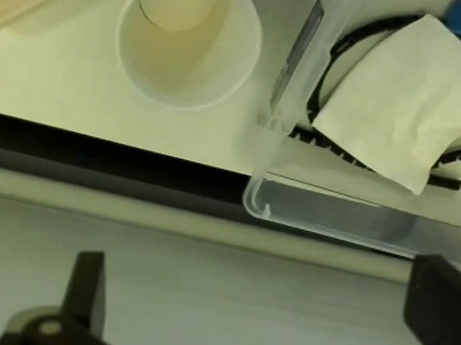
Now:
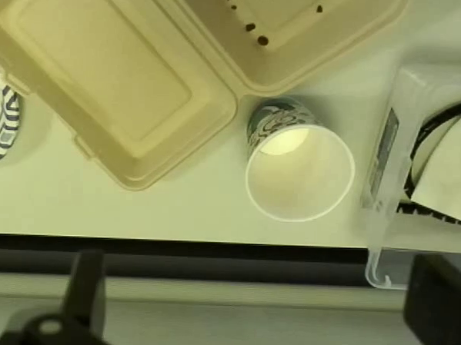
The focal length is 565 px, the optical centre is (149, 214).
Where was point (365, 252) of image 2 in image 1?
[246, 175]
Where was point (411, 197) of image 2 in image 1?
[313, 121]
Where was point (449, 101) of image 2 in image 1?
[385, 5]
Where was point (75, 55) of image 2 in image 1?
out of view
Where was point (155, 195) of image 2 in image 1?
[6, 51]
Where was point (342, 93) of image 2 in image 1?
out of view
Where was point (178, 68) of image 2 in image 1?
out of view
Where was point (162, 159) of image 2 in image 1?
out of view
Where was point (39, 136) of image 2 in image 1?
out of view
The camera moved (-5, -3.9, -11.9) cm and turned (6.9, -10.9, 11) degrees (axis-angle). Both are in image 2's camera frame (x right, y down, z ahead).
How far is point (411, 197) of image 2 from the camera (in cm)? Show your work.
Same point in image 1: (313, 121)
Lens distortion: small
Without the rotation = (313, 121) rotated by (-6.9, 10.9, -11) degrees = (417, 143)
Disparity in y = 143 − 197 = -54 px
Pixels from centre = 143 − 214 = -71 px
Depth = (focal length × move down − pixels from centre × move ahead) ÷ disparity = (565 × (-3.9) − (-71) × (-11.9)) ÷ (-54) = (-2203.5 − 844.9) ÷ (-54) = -3048.4 ÷ (-54) = 56.5 cm
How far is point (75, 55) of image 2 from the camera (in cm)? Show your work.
Same point in image 1: out of view, so can't triangulate
Estimated depth ≈ 52.2 cm
